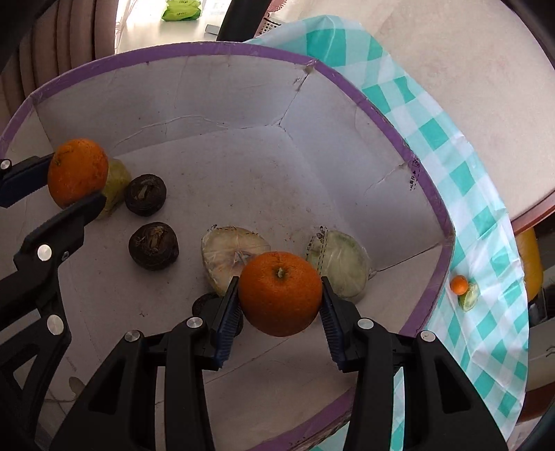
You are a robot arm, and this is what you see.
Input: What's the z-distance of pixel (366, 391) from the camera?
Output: Pixel (366, 391) has a depth from the camera of 4.5cm.
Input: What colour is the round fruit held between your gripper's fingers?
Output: Orange
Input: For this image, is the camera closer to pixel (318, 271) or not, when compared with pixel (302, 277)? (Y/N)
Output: N
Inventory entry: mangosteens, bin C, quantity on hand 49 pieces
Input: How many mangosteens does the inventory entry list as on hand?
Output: The entry lists 49 pieces on hand.
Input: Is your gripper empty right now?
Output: No, it's holding a fruit.
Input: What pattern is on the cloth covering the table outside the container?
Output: Checkered
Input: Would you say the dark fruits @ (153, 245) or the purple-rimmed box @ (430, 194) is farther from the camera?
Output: Of the pair the dark fruits @ (153, 245) and the purple-rimmed box @ (430, 194), the one farther out is the purple-rimmed box.
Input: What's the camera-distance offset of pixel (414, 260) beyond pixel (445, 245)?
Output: Subtracting the depth of pixel (445, 245) from that of pixel (414, 260) gives 3.4cm.
